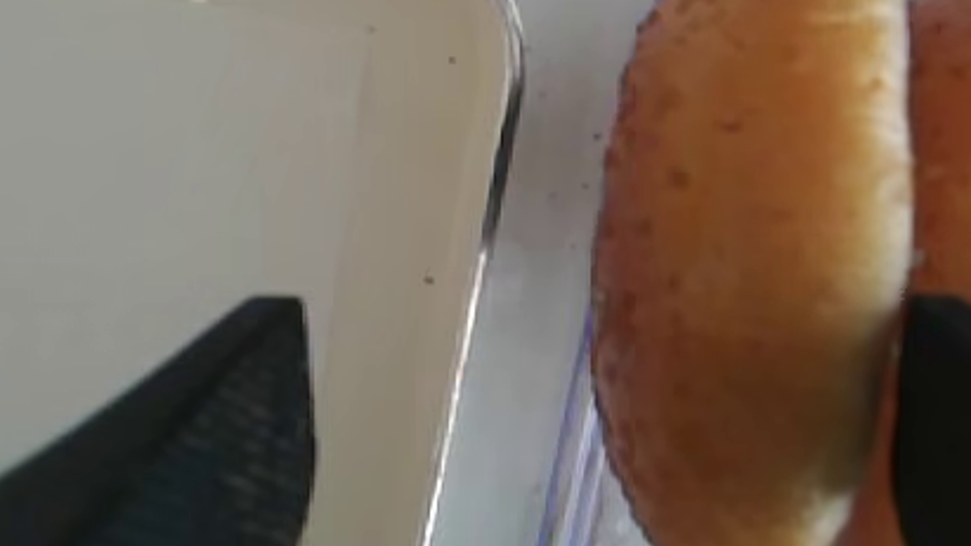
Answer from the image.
Query: For alignment with the tray at (128, 117), would you move the gripper left or right? Use a full sentence.
Result: To reach the tray at (128, 117), the hand has to go left.
Query: Along the gripper's pointing direction, how far is the fingertip plane from the tray at (128, 117)? Use a full sentence.
Result: Counting only the direction the gripper points, the tray at (128, 117) is ahead of the jaw tips by 4.1 in.
